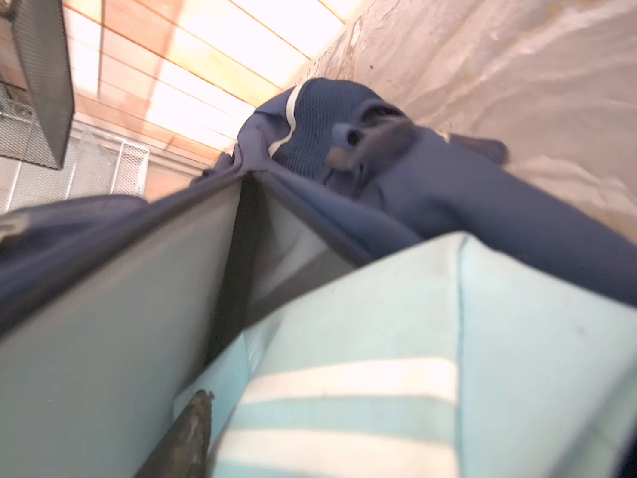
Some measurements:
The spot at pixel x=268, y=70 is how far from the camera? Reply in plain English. About 41.2 cm from the camera.
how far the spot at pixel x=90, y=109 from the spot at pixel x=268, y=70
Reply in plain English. Straight line: 37.9 cm.
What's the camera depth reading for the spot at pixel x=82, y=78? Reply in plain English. It's roughly 44.0 cm from the lens.
